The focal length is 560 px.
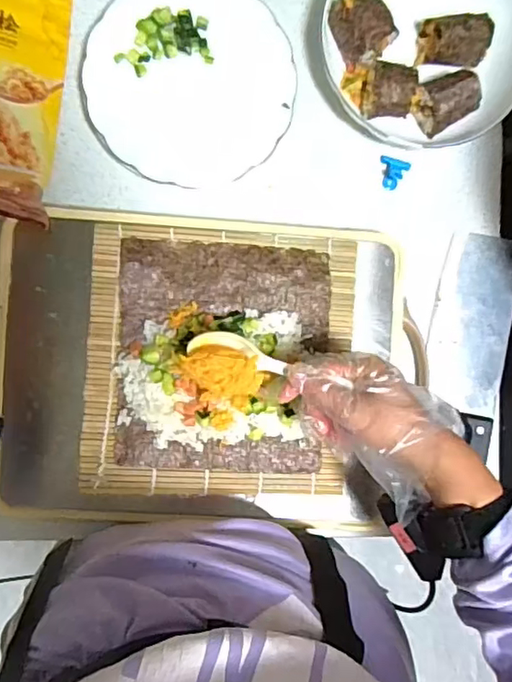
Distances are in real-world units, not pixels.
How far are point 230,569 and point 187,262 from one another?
268 mm

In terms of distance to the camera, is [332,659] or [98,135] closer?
[332,659]

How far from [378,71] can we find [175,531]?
44.4 cm

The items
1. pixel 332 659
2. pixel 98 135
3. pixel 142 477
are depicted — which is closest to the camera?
pixel 332 659

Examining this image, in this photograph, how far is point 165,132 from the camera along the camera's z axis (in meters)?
0.550

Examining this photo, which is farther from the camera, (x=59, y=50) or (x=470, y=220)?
(x=470, y=220)

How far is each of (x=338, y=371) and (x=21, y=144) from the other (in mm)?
325

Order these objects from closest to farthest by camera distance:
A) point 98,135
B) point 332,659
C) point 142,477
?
point 332,659 < point 142,477 < point 98,135

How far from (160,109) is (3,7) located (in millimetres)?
153

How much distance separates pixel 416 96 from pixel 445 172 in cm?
7.7

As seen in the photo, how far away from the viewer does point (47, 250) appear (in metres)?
0.509

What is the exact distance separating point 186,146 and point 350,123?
16.1 centimetres

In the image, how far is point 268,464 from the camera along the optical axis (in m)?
0.501

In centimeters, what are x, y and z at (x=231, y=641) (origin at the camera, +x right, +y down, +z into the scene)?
(-1.4, 16.7, 29.7)

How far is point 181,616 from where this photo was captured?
1.119 feet

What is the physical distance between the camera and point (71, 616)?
0.350 meters

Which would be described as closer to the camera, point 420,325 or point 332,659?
point 332,659

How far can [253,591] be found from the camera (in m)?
0.361

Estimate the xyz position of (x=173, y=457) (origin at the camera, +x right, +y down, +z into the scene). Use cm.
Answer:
(-7.4, 10.4, 48.8)

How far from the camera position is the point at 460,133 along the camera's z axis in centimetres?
57.4

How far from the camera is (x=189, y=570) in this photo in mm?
378

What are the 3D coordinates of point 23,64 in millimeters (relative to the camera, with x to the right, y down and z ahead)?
(-201, -236, 499)

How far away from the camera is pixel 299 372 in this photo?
43.2 centimetres
